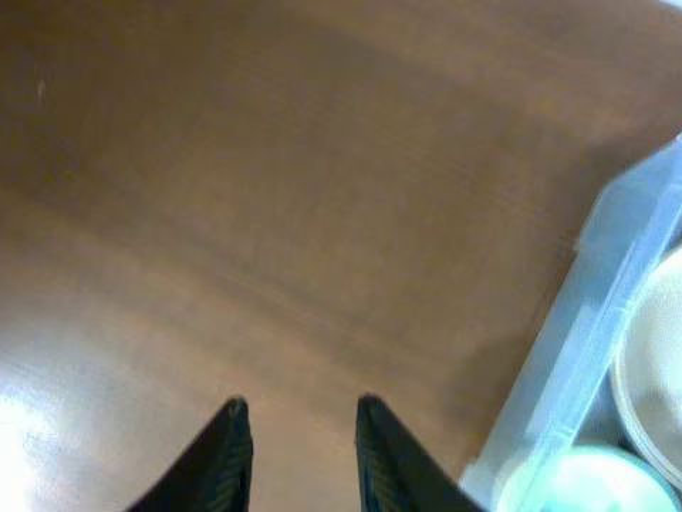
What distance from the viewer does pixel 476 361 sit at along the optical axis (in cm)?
40.7

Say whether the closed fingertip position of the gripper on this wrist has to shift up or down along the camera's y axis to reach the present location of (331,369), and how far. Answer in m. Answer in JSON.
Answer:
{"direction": "down", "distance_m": 0.065}

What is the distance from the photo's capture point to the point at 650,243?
28.1cm

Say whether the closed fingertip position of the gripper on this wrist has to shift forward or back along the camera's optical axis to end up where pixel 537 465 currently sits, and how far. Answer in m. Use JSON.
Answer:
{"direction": "forward", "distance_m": 0.175}

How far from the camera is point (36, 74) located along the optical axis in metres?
0.431

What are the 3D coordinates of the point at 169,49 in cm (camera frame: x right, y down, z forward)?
(-16.6, -20.0, 43.3)

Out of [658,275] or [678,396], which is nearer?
[658,275]

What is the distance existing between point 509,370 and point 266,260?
232 millimetres

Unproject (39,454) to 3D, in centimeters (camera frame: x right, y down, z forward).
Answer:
(-27.4, 18.0, 39.5)

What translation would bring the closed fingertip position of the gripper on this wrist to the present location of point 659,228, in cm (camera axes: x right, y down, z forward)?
(19.3, -5.0, 18.5)

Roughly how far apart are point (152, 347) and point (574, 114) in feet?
1.427

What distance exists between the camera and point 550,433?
27.1 cm

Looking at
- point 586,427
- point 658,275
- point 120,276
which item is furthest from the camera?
point 120,276

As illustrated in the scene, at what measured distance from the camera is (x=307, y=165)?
0.423 metres

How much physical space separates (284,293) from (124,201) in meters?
0.175

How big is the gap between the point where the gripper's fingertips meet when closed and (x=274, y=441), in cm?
33.3

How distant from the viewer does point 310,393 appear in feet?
1.322

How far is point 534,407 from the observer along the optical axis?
1.267ft

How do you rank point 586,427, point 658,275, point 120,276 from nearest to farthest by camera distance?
point 658,275
point 586,427
point 120,276

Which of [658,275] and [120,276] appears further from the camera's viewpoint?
[120,276]

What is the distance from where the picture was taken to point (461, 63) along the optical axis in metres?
0.433

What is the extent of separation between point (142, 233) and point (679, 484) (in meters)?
0.462

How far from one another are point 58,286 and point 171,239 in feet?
0.377

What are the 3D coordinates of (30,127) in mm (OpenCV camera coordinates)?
(-302, -125, 425)

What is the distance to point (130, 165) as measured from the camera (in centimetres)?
42.2

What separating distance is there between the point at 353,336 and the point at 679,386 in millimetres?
263

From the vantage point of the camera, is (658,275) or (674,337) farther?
(674,337)
